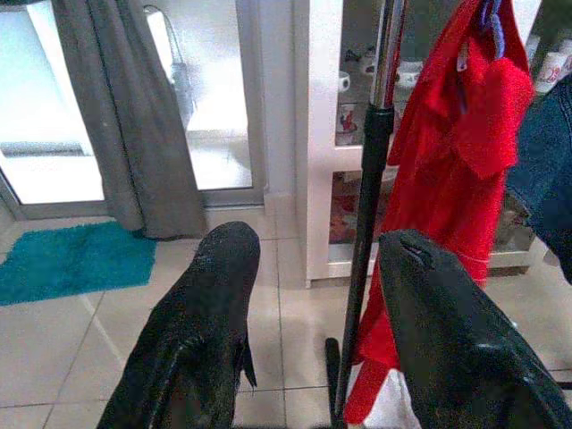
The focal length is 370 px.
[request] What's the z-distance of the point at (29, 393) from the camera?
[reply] 85 cm
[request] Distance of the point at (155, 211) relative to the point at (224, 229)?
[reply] 111 cm
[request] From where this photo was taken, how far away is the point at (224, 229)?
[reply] 10 cm
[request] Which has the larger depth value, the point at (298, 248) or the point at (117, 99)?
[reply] The point at (298, 248)
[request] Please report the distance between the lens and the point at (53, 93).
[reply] 109 cm
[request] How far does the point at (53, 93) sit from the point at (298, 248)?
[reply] 89 cm
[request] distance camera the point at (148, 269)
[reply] 112 cm
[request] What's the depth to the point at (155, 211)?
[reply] 113 cm
